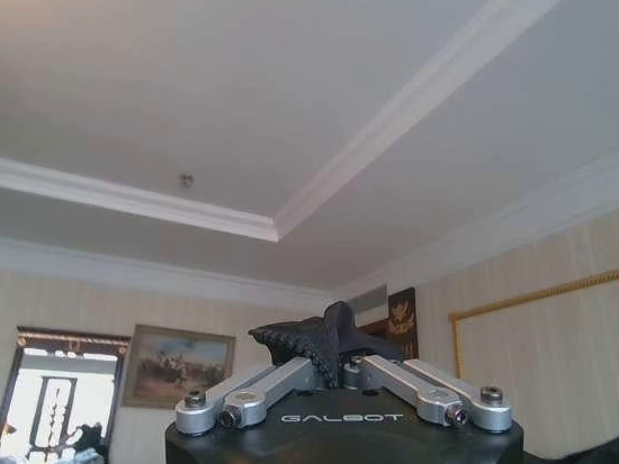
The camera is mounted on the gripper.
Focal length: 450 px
How do the point at (124,48) and the point at (194,142) compare, which is closer to the camera?
point at (124,48)
How do the point at (254,132) and the point at (306,297) compare, which is closer to the camera?
point at (254,132)
How do the point at (339,99) and the point at (317,197) compare, which is closer to the camera?
point at (339,99)
So is the point at (125,110) further from the camera than 1 metre, would you say? (yes/no)
yes
I need the actual distance from the point at (194,142) to the point at (254,132), not the on-screen one. Give it in meters. Number only.
0.33
